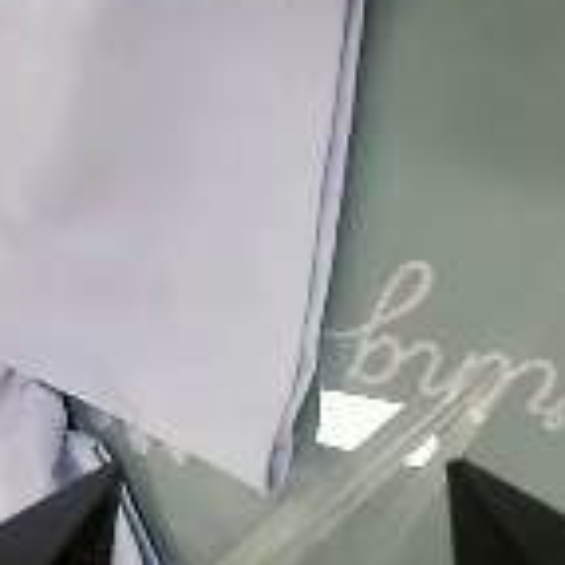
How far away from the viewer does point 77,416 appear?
0.335m

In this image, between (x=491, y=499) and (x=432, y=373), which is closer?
(x=491, y=499)

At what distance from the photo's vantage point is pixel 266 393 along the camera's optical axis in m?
0.261

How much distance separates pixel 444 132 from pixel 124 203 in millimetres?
111

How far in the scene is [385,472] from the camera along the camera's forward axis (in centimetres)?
24.5

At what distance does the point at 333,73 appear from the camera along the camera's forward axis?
20.5 centimetres

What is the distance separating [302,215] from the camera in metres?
0.227

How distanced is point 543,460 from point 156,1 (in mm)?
147

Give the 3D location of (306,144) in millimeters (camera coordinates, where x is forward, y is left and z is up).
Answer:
(218, -6, 33)

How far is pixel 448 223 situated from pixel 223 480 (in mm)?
132

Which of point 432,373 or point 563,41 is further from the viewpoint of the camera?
point 432,373

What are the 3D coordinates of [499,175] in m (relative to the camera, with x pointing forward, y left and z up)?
(0.190, -0.045, 0.022)

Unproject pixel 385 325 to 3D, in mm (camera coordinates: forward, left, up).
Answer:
(225, -25, -11)

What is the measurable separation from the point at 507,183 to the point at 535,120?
0.015 meters

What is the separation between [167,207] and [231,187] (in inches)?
1.04

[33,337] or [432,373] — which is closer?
[432,373]

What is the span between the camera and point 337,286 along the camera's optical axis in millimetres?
229

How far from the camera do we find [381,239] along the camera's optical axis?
8.47 inches

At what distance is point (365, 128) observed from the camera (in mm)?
206

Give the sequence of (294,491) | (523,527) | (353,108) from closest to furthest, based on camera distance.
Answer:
1. (523,527)
2. (353,108)
3. (294,491)

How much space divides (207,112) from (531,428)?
0.112 meters

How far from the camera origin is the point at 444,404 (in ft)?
0.731

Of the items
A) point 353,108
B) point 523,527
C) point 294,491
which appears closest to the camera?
point 523,527
